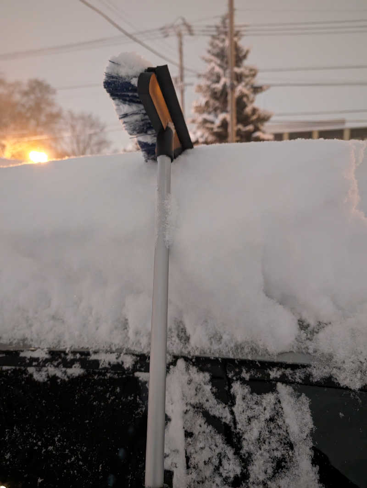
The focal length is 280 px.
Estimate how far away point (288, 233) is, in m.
0.503
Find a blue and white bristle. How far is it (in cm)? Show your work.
Position in the image: (130, 99)
Opposite edges: (118, 56), (148, 160)
Size in pixels = √((148 - 118)² + (160 - 56)²) = 108 px
Real size ≈ 22.4 cm
Distance from the camera = focal length · real size / size in pixels = 280 · 22.4 / 108 = 58.1 cm
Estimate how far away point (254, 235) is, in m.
0.504
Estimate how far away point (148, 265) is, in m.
0.536
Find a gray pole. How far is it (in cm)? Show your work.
Position in the image: (157, 337)
Opposite edges: (155, 485), (164, 156)
Size in pixels = √((164 - 155)² + (485 - 156)²) = 329 px
Real size ≈ 51.9 cm
Distance from the camera = focal length · real size / size in pixels = 280 · 51.9 / 329 = 44.2 cm
